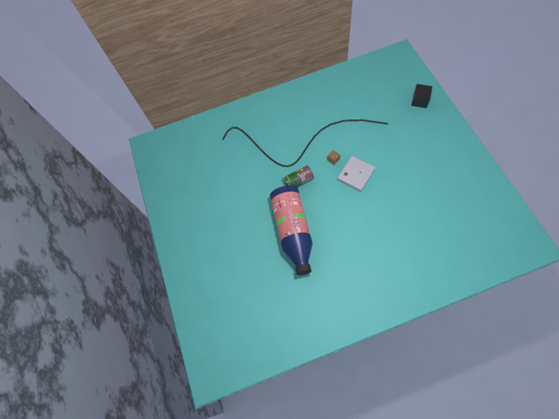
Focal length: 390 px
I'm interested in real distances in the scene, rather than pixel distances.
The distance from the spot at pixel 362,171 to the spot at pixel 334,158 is 67 millimetres.
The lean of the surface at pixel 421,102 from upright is 0°.
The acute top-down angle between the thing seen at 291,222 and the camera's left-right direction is 78°.
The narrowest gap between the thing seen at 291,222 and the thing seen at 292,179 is 11 millimetres.
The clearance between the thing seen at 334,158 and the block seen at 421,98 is 222 millimetres.
